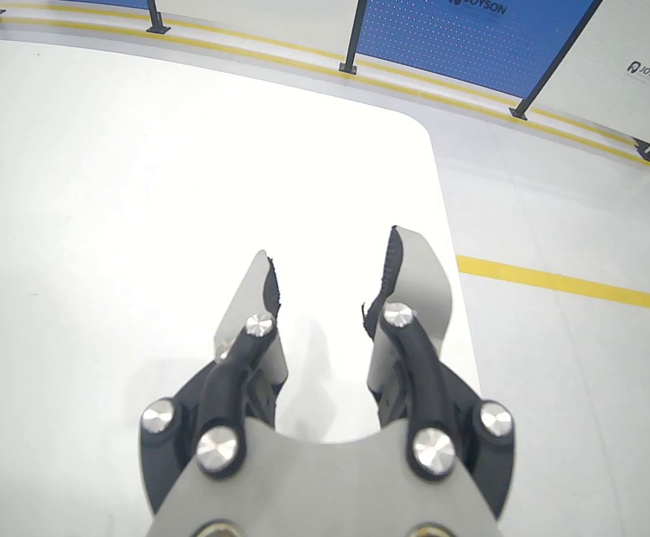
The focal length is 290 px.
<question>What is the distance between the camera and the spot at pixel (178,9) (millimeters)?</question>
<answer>I'd estimate 1882 mm.</answer>
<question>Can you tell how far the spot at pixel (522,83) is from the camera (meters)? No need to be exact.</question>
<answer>Its depth is about 1.94 m.</answer>
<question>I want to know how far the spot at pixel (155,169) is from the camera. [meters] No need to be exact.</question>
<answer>Somewhere near 0.28 m.</answer>
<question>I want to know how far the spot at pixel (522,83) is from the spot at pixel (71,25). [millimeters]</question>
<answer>About 3342 mm apart.</answer>
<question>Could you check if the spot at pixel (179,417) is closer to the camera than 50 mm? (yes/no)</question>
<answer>No.</answer>
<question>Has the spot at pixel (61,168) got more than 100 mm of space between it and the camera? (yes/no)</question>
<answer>Yes.</answer>
